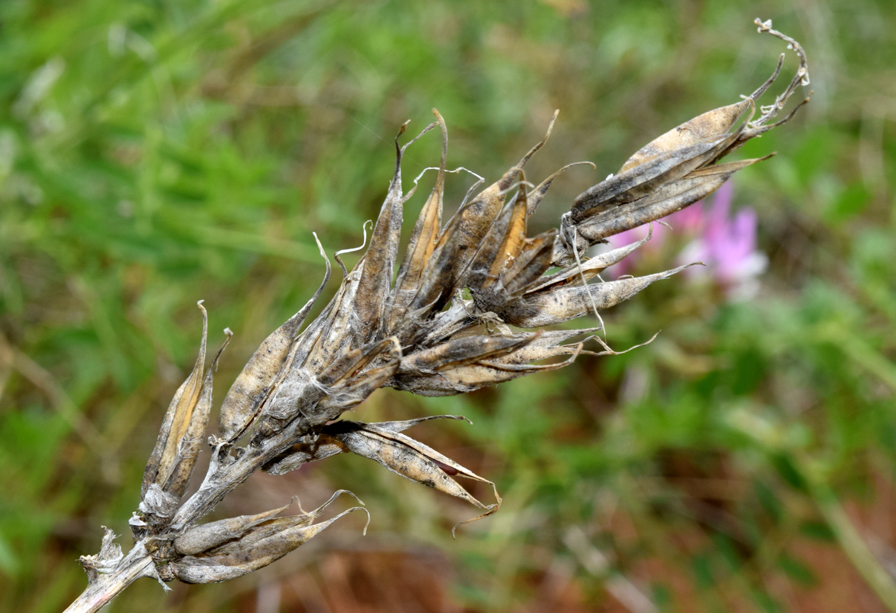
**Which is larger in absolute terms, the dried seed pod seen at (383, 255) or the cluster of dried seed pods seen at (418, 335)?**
the cluster of dried seed pods

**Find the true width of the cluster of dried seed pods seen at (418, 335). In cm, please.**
approximately 2.9cm

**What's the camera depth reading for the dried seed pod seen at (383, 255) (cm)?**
approximately 9.9cm

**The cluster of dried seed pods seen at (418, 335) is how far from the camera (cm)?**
approximately 10.0cm

